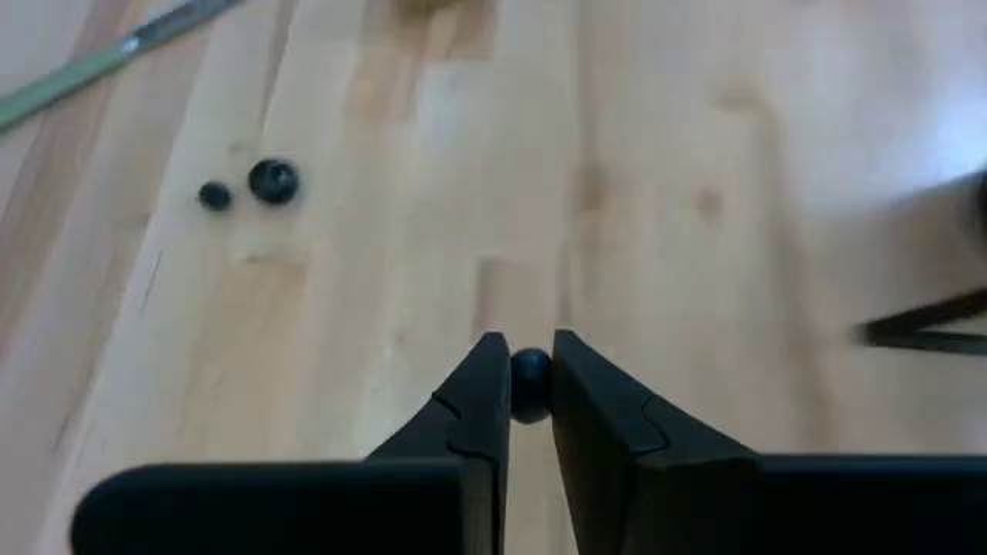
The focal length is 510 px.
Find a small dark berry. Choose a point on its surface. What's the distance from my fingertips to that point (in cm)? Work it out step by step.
Where the fingertips would meet: at (539, 359), depth ~ 10.9 cm
Small dark berry: at (529, 367), depth ~ 10.6 cm
Ahead = object depth - fingertip depth = 10.6 - 10.9 = -0.3 cm
Right of the fingertips ~ -0.2 cm
Down from the fingertips ~ 0.1 cm
Total distance = sqrt(ahead**2 + right**2 + down**2) = sqrt((-0.3)**2 + (-0.2)**2 + 0.1**2) = 0.4 cm
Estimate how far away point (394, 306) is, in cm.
25.5
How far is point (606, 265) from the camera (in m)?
0.267
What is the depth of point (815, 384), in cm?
25.0
